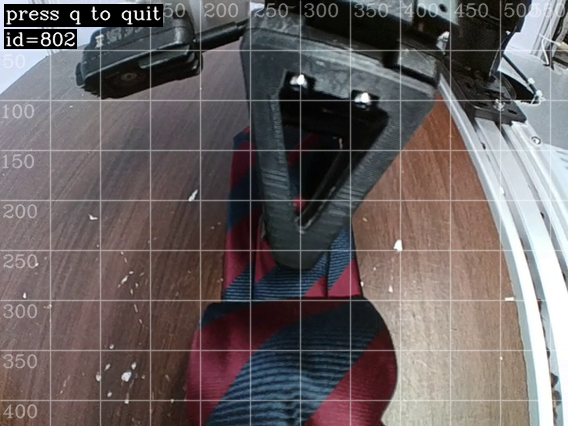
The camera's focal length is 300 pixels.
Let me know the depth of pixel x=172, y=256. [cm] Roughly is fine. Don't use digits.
Fourteen centimetres
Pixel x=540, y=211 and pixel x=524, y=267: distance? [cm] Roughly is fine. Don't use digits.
Six centimetres
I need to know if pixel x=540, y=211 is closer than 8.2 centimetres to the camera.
No
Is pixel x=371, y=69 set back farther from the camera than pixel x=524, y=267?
No
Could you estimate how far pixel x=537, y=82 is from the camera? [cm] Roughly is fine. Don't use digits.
Twenty-eight centimetres
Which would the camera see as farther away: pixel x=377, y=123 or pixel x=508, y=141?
Pixel x=508, y=141
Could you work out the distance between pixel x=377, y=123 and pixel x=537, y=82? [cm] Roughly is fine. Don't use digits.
Thirty-nine centimetres
